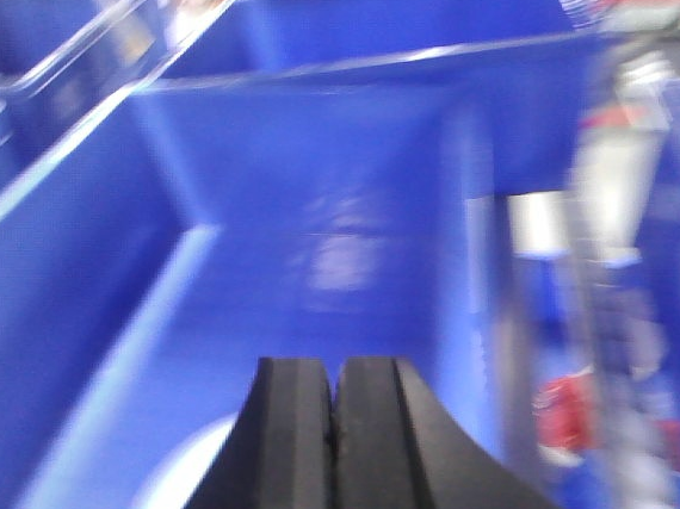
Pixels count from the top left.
Q: Could you work out the distance between the surface at (91, 163) and the surface at (592, 346)? [cm] Leave out the unit.
A: 45.4
Q: How far off is the surface at (390, 347) from the surface at (317, 310)? [cm] Leave out the unit.
A: 8.2
Q: What's the distance to the surface at (304, 273) from the camera position? [cm] Leave out the unit.
A: 58.4
Q: Where along the depth axis is the surface at (592, 346), counting from the camera? [cm] Leave out the unit.
A: 50.3
Q: i need the depth for the surface at (317, 310)
[cm] Leave out the unit.
A: 54.1
Q: Which is further into the scene, the surface at (91, 163) or the surface at (374, 459)?
A: surface at (91, 163)
